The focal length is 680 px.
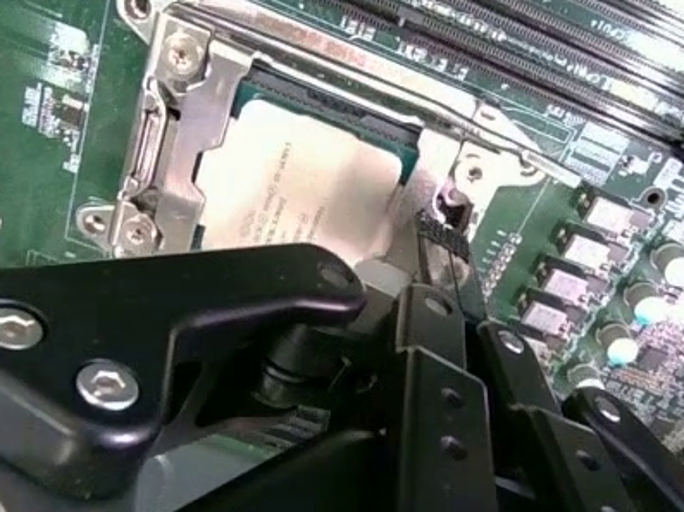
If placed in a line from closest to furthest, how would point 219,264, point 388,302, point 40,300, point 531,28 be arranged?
point 40,300, point 219,264, point 388,302, point 531,28

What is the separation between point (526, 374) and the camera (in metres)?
0.115

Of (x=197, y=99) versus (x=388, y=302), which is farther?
(x=197, y=99)

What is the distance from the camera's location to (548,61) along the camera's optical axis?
0.148m

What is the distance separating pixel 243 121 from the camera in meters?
0.154

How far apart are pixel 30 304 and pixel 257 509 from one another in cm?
3.5

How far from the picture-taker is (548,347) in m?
0.183

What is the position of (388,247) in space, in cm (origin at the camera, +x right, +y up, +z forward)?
(1.1, 0.2, 16.4)

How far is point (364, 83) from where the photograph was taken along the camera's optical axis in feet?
0.504

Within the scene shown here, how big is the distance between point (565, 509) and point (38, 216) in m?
0.150

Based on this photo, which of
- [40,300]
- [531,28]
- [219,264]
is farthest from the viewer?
[531,28]

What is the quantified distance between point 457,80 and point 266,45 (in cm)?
4.2

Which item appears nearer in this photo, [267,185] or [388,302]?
[388,302]

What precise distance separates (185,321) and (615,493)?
0.060m

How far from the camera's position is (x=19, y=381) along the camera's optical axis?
0.068m

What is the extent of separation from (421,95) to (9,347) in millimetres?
108

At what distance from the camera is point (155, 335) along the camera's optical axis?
8.2 cm

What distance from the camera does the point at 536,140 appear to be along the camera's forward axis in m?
0.158

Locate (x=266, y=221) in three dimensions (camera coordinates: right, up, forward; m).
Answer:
(-0.018, 0.008, 0.165)

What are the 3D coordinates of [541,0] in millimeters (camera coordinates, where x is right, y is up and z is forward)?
(41, 53, 143)

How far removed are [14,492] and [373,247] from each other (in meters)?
0.109

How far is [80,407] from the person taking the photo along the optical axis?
6.8 cm

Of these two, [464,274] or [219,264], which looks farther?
[464,274]
